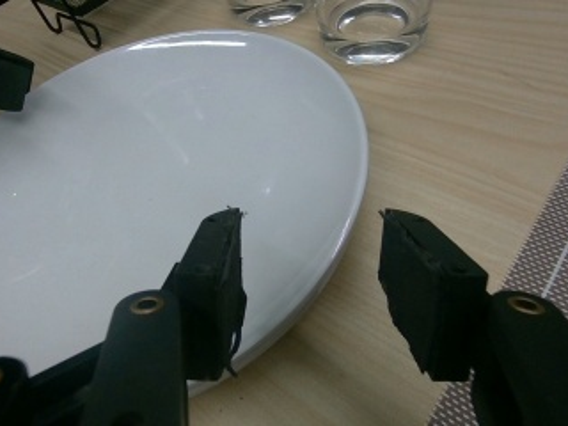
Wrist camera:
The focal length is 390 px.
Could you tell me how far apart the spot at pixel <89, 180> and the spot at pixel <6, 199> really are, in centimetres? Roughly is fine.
4 centimetres

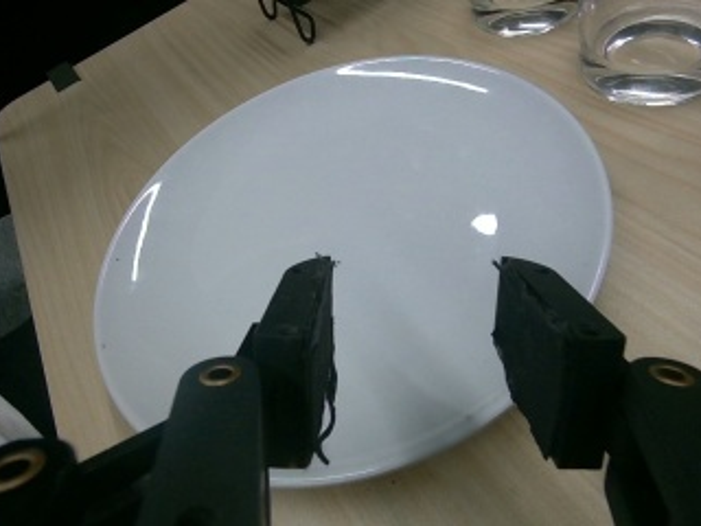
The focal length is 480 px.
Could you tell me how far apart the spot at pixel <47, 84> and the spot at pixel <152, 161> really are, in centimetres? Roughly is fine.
20 centimetres

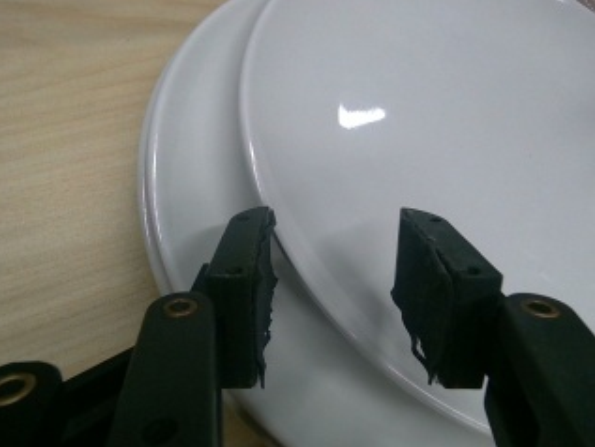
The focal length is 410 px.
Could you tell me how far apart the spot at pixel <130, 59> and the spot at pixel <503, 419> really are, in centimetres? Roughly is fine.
15 centimetres

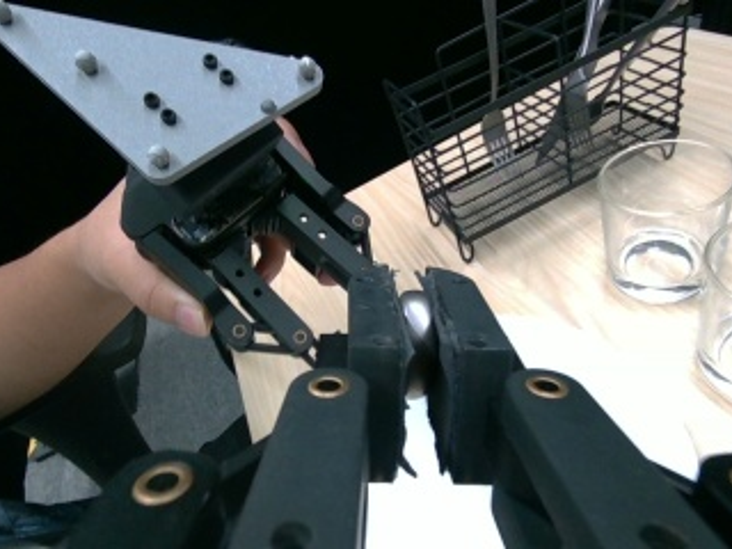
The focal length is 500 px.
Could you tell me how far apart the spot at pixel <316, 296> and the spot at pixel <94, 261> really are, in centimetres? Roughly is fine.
23 centimetres

